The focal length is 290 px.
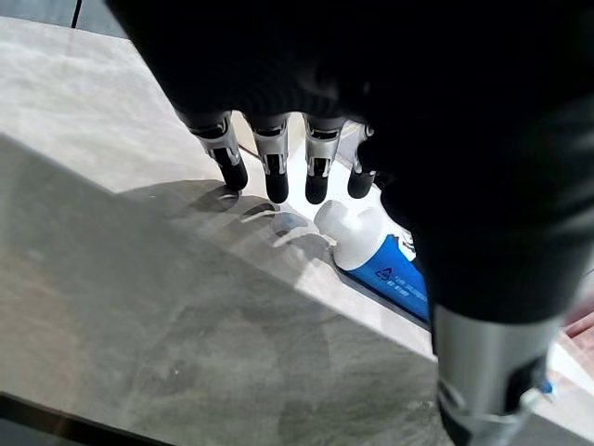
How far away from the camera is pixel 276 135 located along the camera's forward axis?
0.143 meters

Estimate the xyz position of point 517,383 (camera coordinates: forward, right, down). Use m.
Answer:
(0.069, 0.051, 0.034)

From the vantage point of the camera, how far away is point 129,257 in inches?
4.66

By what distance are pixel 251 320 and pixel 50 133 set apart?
4.26 inches

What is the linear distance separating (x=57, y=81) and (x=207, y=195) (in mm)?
82

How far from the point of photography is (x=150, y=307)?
5.22 inches

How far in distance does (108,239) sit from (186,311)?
4.6 centimetres

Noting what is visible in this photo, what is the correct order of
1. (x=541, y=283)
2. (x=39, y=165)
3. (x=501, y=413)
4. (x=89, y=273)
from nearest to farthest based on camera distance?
(x=541, y=283) < (x=501, y=413) < (x=39, y=165) < (x=89, y=273)

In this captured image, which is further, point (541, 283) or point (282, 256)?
point (282, 256)

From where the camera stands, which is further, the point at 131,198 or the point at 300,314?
the point at 300,314

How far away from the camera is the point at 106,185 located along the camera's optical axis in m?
0.104

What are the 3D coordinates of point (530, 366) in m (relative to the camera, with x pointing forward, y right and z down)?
(0.067, 0.052, 0.029)

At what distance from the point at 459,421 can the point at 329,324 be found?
73 millimetres

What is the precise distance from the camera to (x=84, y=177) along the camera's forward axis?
101 mm

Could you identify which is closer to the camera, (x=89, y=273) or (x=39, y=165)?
(x=39, y=165)

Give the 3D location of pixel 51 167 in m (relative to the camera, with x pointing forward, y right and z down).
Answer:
(0.098, -0.084, -0.025)

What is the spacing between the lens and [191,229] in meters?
0.117

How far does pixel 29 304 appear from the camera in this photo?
0.125 m

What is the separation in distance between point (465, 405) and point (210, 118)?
12.5cm

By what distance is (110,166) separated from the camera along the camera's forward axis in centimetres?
11.2

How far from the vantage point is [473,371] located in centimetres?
7.0

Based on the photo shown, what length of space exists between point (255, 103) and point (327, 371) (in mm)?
142

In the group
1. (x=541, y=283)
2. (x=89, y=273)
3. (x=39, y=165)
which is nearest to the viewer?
(x=541, y=283)
